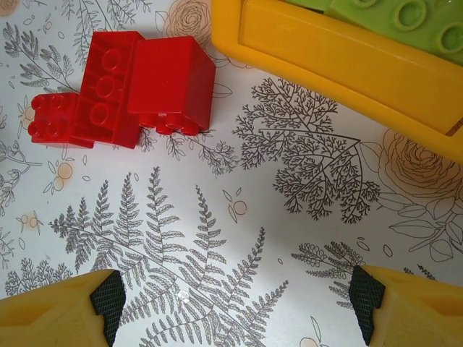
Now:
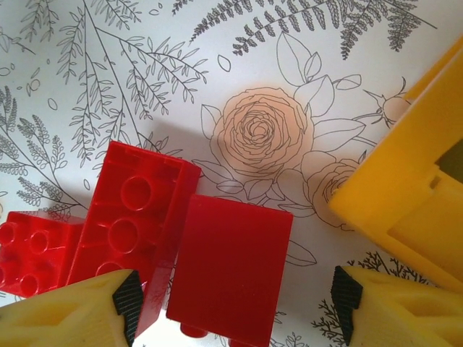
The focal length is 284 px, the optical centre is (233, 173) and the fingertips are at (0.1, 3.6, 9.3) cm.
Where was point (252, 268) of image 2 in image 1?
[172, 71]
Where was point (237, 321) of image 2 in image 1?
[166, 101]
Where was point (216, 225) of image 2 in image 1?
[151, 54]
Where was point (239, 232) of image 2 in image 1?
[164, 54]
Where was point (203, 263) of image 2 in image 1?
[146, 76]
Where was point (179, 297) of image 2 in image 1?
[135, 98]
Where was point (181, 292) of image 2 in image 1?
[136, 95]
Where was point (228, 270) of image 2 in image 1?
[160, 76]
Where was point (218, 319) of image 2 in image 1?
[157, 103]
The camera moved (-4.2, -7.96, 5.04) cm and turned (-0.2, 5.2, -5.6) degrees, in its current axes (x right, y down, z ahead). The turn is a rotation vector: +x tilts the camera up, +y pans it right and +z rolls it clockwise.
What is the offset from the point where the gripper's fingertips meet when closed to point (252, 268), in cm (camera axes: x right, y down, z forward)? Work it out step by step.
In image 1: (172, 71)
Lens distortion: small
Corrected for the turn = (172, 71) rotated by (0.2, -5.2, 5.6) degrees = (155, 61)
Disparity in y = 61 - 268 = -207 px
Pixels from centre = 61 - 173 = -112 px
Depth = (focal length * move down - pixels from centre * move ahead) / disparity = (284 * (-7.96) - (-112) * 5.04) / (-207) = (-2260.64 - (-564.48)) / (-207) = -1696.16 / (-207) = 8.2 cm
Right of the camera = (x - centre x) * depth / focal length = (252 - 233) * 8.2 / 284 = 0.5 cm
Down from the camera = (y - centre y) * depth / focal length = (268 - 173) * 8.2 / 284 = 2.7 cm
From the fingertips = (right, down, depth) - fingertips = (0.5, 2.7, 8.2) - (0.1, 3.6, 9.3) = (0.4, -0.9, -1.1) cm
Between the fingers? maybe
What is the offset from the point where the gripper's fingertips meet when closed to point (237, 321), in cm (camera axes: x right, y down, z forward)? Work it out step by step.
In image 1: (166, 101)
Lens distortion: small
Corrected for the turn = (166, 101) rotated by (0.2, -5.2, 5.6) degrees = (146, 90)
Disparity in y = 90 - 321 = -231 px
Pixels from centre = 90 - 173 = -83 px
Depth = (focal length * move down - pixels from centre * move ahead) / disparity = (284 * (-7.96) - (-83) * 5.04) / (-231) = (-2260.64 - (-418.32)) / (-231) = -1842.32 / (-231) = 8.0 cm
Right of the camera = (x - centre x) * depth / focal length = (237 - 233) * 8.0 / 284 = 0.1 cm
Down from the camera = (y - centre y) * depth / focal length = (321 - 173) * 8.0 / 284 = 4.2 cm
From the fingertips = (right, down, depth) - fingertips = (0.1, 4.2, 8.0) - (0.1, 3.6, 9.3) = (0.0, 0.6, -1.3) cm
Between the fingers? yes
